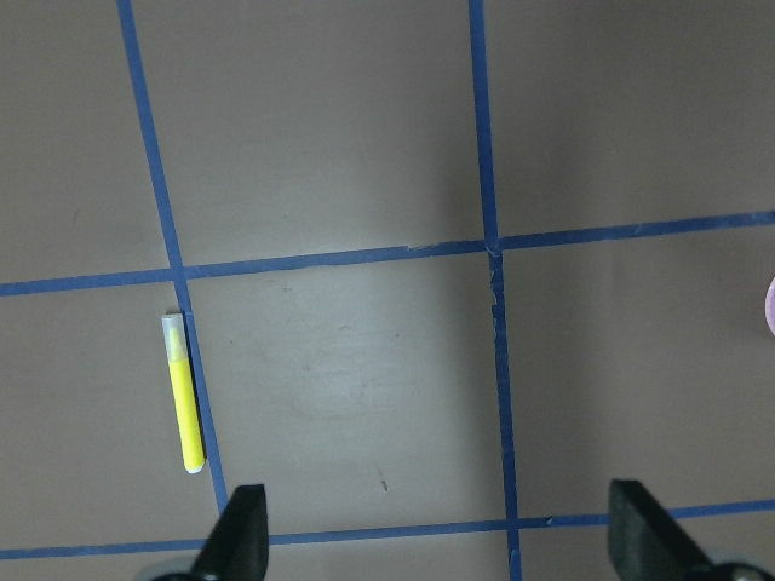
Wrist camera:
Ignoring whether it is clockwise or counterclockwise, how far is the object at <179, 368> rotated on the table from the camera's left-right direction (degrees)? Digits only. 86
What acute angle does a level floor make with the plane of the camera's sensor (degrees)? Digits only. 13
